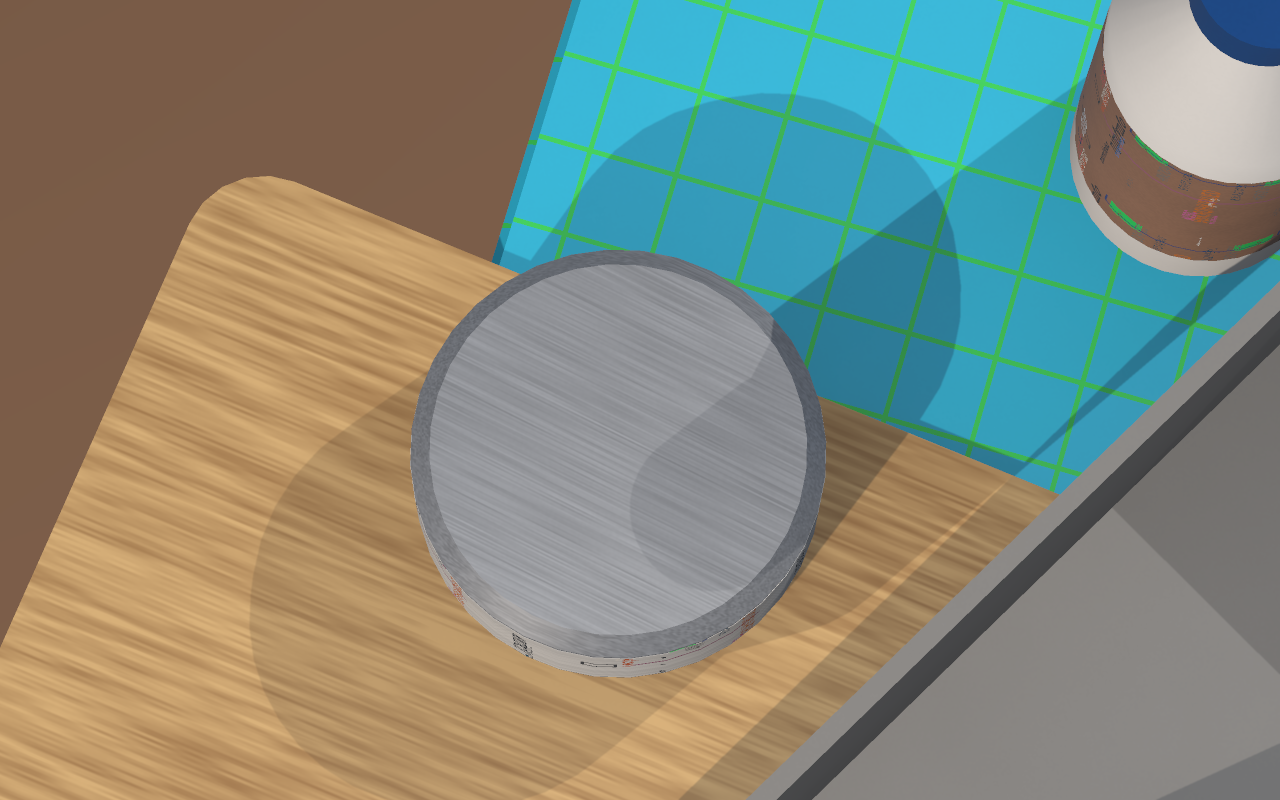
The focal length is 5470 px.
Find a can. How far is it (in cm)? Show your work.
Pixel: (618, 463)
Opposite edges: (589, 252), (649, 674)
Span in the image = √((649 - 589)² + (674 - 252)²) = 426 px
Actual span ≈ 8.8 cm
Distance from the camera = focal length × actual span / span in the image = 5470 × 8.8 / 426 = 113.0 cm
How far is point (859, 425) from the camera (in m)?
1.149
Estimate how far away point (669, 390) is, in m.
1.115
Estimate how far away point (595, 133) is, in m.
1.165
